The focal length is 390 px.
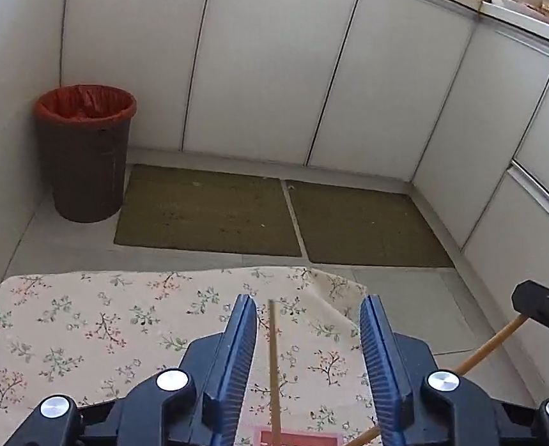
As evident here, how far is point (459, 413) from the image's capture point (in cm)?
6.9

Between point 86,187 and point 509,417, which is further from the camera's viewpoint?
point 86,187

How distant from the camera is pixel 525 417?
7.0 cm

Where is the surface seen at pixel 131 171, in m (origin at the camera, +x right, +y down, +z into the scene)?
(-0.457, -0.160, 1.192)

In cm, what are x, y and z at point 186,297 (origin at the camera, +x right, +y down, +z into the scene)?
(-11.9, 10.0, 51.7)

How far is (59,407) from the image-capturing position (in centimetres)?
7.0

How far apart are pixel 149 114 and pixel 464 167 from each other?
3.157 feet

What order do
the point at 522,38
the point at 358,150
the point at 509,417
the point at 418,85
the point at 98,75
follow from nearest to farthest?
the point at 509,417
the point at 522,38
the point at 98,75
the point at 418,85
the point at 358,150

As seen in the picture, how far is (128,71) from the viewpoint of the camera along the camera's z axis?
1008 mm

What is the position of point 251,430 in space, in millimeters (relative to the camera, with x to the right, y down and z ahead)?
(-30, 230, 396)

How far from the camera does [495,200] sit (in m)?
0.951

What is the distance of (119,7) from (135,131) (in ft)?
1.250

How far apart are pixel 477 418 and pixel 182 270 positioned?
2.966 feet

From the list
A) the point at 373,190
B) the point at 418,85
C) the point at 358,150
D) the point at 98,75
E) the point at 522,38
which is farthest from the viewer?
the point at 373,190

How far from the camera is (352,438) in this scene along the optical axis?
1.333ft

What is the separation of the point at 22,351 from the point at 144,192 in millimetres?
782

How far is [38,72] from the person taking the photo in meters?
0.821

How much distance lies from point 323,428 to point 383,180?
1103mm

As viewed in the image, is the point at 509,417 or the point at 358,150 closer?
the point at 509,417

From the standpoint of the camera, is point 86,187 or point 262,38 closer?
point 86,187

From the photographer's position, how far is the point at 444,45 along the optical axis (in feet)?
3.476

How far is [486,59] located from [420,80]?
0.227m

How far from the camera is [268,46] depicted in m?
1.021
